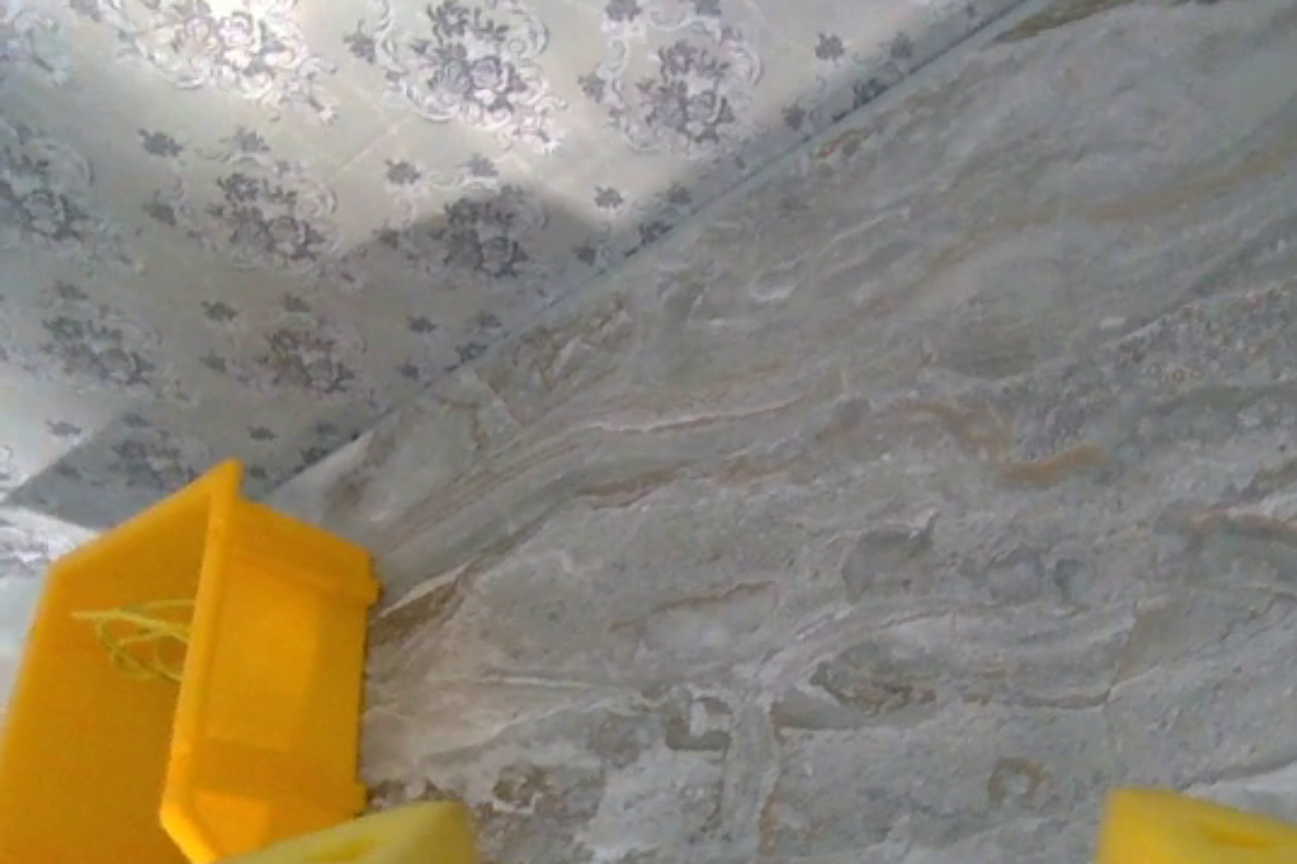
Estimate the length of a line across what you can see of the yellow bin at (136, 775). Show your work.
Physical size ≈ 13.4 cm
Edges: (15, 692), (359, 692)
Apparent size = 359 − 15 = 344 px
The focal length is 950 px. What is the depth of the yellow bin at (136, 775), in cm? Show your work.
Depth = focal length × physical size ÷ apparent size = 950 × 13.4 ÷ 344 = 37.0 cm
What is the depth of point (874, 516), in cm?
30.5
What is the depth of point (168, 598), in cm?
39.9
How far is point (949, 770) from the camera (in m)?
0.259
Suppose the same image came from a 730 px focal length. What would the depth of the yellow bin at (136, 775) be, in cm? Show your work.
Depth = focal length × physical size ÷ apparent size = 730 × 13.4 ÷ 344 = 28.4 cm
